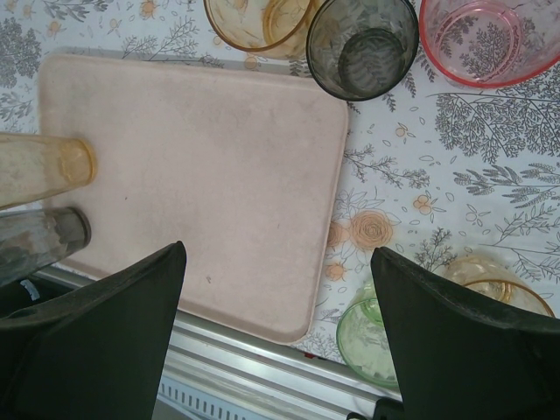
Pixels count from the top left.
How far does the TCP still need to travel forward to reach the level of the dark grey tumbler at x=362, y=44 (inches)? -> 8.4
How far does the TCP still need to travel forward to reach the level of the pink tumbler at x=490, y=35 (inches)? -> 7.5
For alignment with the pink tumbler at x=490, y=35, what lateral step should the arm take (inches)? Use signs: + is right. -> 6.4
is the dark grey tumbler at x=362, y=44 on the gripper's right side
(Y/N) -> Y
